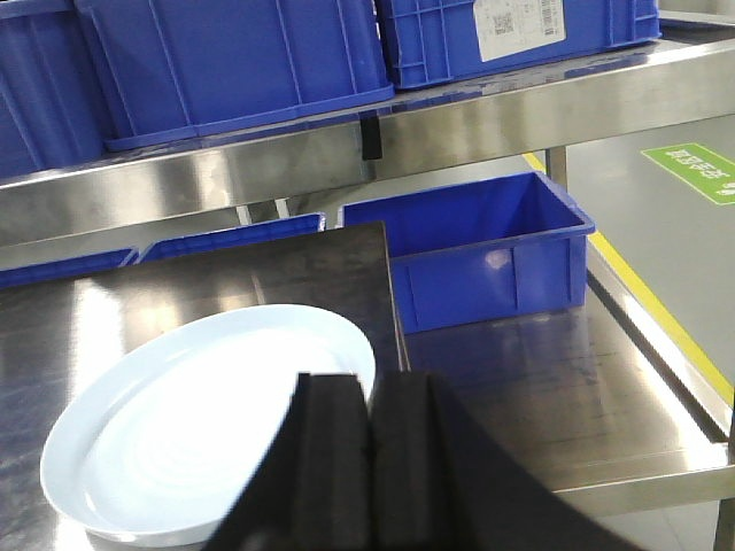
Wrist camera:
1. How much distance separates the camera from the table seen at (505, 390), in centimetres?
93.9 cm
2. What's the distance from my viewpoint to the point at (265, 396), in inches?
13.6 in
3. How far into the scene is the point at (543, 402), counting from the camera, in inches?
35.3 in
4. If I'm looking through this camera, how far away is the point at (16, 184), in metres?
0.550 m
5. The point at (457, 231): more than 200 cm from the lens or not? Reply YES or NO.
NO
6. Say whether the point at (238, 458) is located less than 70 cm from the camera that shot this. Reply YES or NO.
YES
